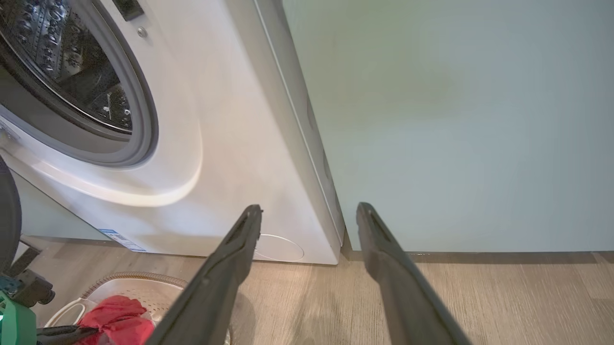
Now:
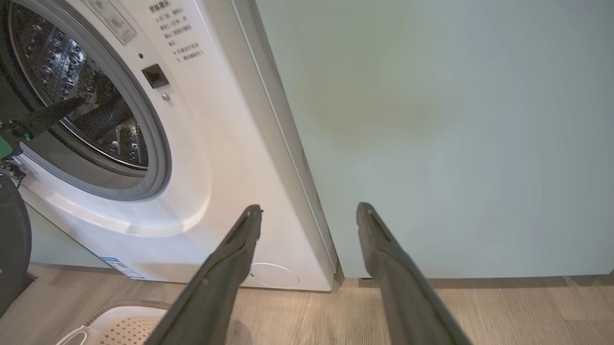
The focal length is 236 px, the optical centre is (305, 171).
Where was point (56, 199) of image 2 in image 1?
[44, 167]
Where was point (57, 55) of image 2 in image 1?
[36, 8]
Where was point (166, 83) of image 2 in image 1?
[140, 13]
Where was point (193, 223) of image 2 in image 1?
[186, 191]
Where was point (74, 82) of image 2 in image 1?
[57, 41]
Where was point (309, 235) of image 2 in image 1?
[315, 204]
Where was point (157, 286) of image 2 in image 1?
[159, 258]
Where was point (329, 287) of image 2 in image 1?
[335, 261]
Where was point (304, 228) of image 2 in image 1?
[309, 195]
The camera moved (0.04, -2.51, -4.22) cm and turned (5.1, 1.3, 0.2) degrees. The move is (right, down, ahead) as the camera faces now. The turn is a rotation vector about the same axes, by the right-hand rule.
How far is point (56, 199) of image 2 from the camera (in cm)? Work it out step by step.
Match in image 1: (44, 167)
Lens distortion: too large to triangulate
Depth by eye ≈ 44.1 cm
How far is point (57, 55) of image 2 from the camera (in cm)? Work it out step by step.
Match in image 1: (36, 8)
Lens distortion: too large to triangulate
Depth by eye ≈ 43.4 cm
